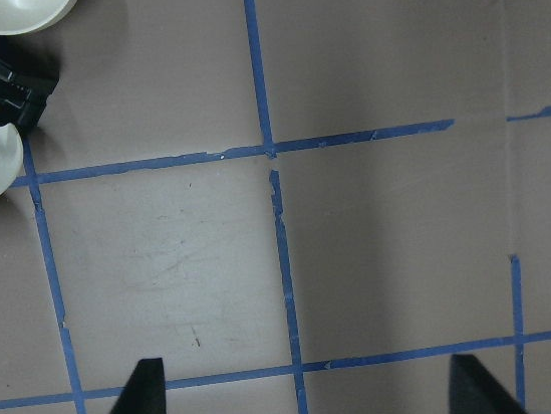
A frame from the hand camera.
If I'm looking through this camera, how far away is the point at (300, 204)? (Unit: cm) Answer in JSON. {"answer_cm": 47.6}
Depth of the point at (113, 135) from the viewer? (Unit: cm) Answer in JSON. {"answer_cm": 45.7}
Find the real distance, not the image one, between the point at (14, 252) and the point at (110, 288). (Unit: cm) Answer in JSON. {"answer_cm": 10.4}
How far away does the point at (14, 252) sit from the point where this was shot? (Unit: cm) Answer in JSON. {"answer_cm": 47.3}
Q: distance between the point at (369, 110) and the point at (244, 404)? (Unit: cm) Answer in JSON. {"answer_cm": 34.1}
